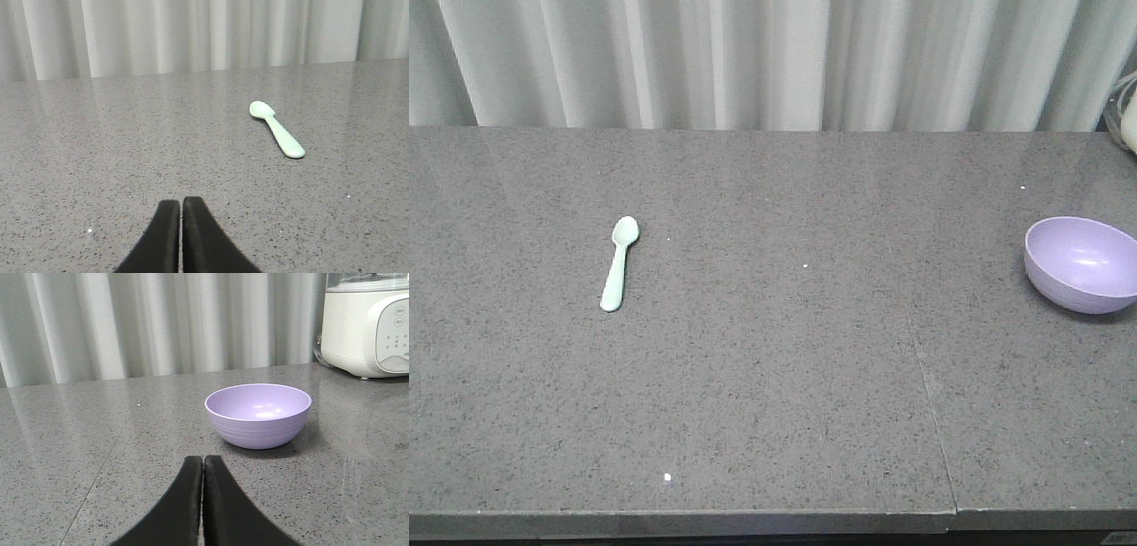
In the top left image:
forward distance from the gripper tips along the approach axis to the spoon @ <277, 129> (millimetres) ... 316
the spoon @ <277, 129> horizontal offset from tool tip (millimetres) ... right: 130
